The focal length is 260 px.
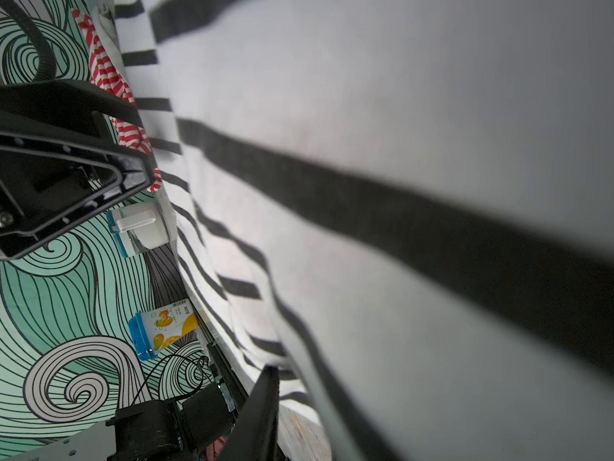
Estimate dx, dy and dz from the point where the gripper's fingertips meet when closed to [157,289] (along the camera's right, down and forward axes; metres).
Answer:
(-0.339, 0.076, 0.493)

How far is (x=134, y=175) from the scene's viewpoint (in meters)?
0.126

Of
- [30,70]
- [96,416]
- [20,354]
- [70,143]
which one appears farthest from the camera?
[96,416]

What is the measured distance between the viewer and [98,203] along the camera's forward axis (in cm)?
12.9

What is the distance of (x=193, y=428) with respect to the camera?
1.080 feet

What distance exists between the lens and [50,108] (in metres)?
0.151

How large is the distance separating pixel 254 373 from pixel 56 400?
25.29 inches

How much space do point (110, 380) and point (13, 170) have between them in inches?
24.65

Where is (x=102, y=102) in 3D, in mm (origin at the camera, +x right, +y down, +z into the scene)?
(-127, -74, 157)

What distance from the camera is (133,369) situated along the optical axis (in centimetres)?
58.2

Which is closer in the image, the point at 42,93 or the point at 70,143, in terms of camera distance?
the point at 70,143

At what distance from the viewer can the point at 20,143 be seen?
0.108 meters

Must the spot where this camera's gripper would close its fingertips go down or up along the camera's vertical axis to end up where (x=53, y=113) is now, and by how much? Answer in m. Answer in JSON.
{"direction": "up", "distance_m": 0.116}

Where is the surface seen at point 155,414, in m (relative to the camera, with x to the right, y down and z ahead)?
(-0.190, 0.216, 0.324)

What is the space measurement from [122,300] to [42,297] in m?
0.128

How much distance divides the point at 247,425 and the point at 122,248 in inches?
19.30

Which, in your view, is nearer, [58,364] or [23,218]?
[23,218]

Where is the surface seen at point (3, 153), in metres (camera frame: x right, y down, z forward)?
(-0.136, -0.032, 0.113)

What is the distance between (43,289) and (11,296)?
0.141ft

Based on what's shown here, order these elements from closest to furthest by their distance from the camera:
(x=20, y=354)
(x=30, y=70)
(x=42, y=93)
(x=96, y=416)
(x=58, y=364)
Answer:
(x=42, y=93) → (x=30, y=70) → (x=20, y=354) → (x=58, y=364) → (x=96, y=416)

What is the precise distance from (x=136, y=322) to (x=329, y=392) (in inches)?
21.79

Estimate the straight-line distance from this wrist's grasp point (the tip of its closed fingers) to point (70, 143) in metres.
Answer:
0.134

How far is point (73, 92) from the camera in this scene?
15.4cm

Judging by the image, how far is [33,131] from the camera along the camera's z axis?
107 mm

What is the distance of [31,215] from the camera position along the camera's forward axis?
126 mm

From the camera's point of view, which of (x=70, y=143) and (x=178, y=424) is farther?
(x=178, y=424)
